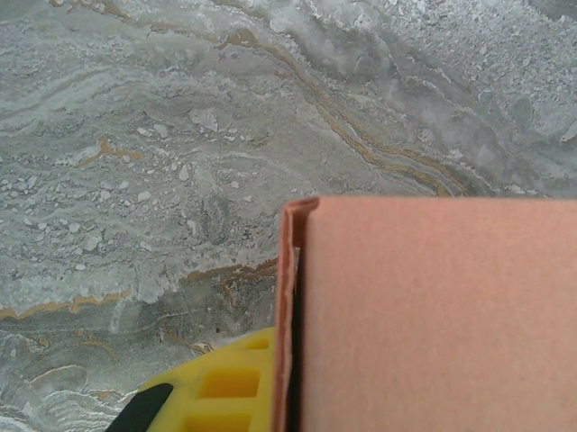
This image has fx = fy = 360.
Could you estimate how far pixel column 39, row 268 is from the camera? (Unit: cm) That's 11.5 cm.
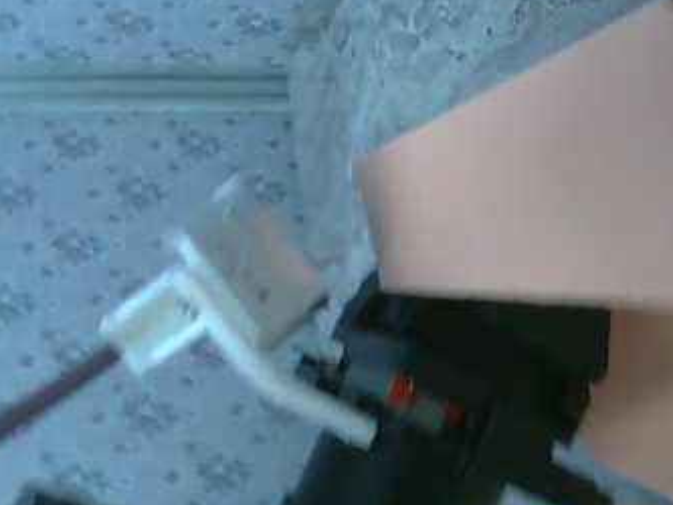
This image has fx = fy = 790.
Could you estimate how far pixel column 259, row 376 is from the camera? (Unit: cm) That's 20.3 cm.
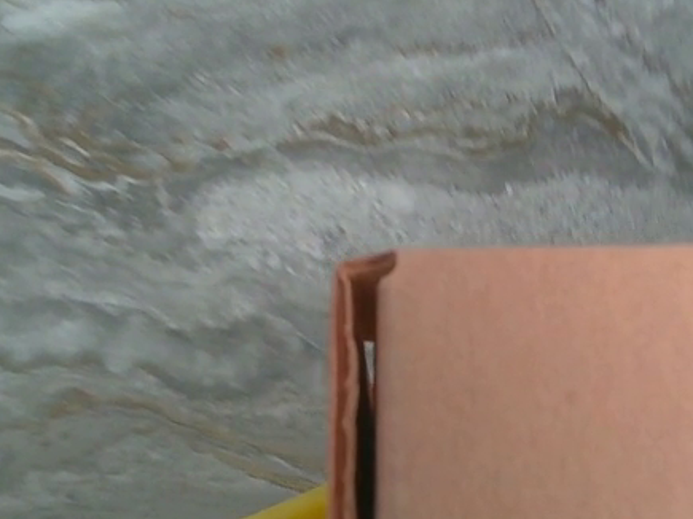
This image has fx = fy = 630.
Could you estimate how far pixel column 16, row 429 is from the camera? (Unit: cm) That's 14.9 cm.
